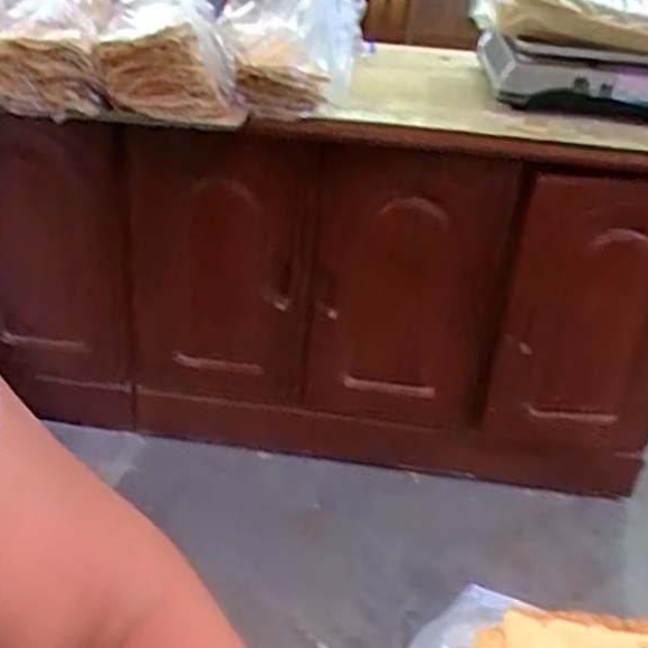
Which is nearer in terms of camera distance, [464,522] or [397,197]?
[397,197]

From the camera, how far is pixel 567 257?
4.018ft

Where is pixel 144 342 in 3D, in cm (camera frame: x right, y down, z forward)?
(-32.1, 3.3, 136.0)

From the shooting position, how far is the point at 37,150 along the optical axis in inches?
49.01

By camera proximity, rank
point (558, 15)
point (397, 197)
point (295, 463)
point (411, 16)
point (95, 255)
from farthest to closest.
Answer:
point (411, 16), point (295, 463), point (95, 255), point (397, 197), point (558, 15)

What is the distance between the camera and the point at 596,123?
1122mm

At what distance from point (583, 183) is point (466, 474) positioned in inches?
23.92

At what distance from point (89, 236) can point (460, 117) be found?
64.2cm

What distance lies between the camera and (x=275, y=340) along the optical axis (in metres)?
1.363

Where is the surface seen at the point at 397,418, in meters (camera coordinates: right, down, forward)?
(0.138, 0.179, 1.459)

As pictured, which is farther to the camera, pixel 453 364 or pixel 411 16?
pixel 411 16

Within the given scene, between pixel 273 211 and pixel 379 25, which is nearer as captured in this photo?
pixel 273 211

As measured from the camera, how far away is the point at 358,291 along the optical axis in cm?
131.6

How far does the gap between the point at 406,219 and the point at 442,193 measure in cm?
7.2

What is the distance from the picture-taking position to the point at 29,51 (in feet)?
3.001

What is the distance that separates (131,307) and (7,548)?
1.070 metres

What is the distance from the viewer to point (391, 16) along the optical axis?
8.034 ft

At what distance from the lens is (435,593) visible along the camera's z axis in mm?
1236

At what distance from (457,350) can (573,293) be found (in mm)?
226

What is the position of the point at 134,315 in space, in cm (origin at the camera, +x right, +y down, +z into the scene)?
(-33.6, -1.5, 134.7)

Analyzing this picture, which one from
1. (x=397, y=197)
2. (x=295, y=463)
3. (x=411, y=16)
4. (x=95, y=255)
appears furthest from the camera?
(x=411, y=16)

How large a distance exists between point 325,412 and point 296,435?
0.236ft

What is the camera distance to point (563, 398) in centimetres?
137.9
